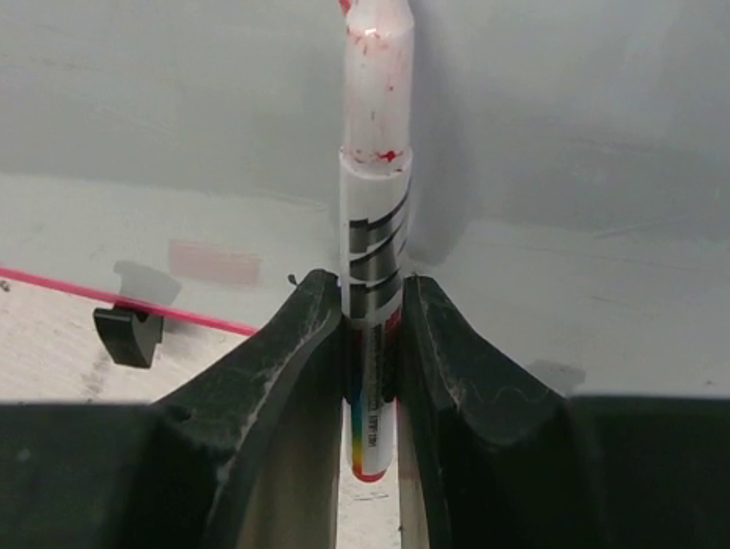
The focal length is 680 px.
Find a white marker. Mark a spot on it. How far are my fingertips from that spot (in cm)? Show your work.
Where the fingertips would meet: pixel (369, 283), depth ≈ 14.9 cm
White marker: pixel (373, 178), depth ≈ 10.1 cm
Forward = object depth - fingertip depth = 10.1 - 14.9 = -4.8 cm
Right of the fingertips ≈ 0.2 cm
Down from the fingertips ≈ -2.1 cm
Distance = √(forward² + right² + down²) = √((-4.8)² + 0.2² + (-2.1)²) = 5.2 cm
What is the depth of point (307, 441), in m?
0.075
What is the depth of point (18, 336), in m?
0.263
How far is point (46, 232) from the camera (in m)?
0.175
